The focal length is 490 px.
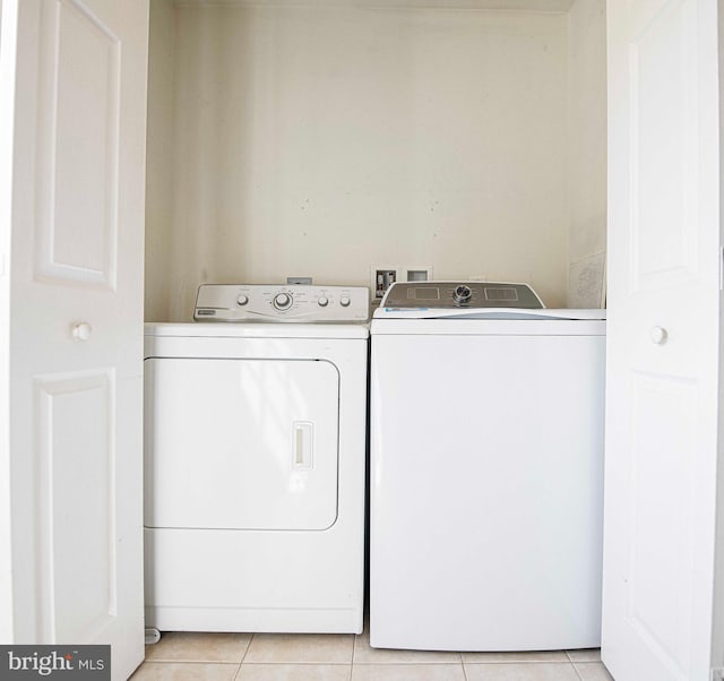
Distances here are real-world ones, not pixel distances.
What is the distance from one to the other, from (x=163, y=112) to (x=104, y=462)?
142 cm

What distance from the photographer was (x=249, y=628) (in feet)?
4.44

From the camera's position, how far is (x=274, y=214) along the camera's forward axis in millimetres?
2014

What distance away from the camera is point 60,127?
3.22ft

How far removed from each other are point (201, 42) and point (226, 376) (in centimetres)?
150

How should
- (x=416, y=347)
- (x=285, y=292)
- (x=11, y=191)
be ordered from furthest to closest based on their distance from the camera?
1. (x=285, y=292)
2. (x=416, y=347)
3. (x=11, y=191)

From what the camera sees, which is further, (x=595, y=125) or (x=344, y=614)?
(x=595, y=125)

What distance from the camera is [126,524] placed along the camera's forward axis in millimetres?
1205

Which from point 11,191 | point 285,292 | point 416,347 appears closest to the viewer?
point 11,191

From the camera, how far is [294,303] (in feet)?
5.77

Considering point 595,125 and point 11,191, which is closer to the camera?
point 11,191

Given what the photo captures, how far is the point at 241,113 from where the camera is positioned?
6.59 feet

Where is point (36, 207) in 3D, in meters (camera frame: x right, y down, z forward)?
(-0.61, -0.25, 0.92)

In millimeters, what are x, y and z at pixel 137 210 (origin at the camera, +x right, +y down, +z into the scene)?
(-573, -330, 1258)

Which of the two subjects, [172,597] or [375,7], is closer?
[172,597]

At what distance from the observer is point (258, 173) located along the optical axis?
6.60ft

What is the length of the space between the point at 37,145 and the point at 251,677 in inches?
51.0

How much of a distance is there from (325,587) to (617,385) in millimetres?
929

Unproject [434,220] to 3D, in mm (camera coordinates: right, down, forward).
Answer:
(297, -491, 2008)

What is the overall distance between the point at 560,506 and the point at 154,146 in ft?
6.04

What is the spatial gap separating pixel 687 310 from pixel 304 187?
1481mm

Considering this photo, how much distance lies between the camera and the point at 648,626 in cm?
108

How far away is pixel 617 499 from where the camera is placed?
47.1 inches
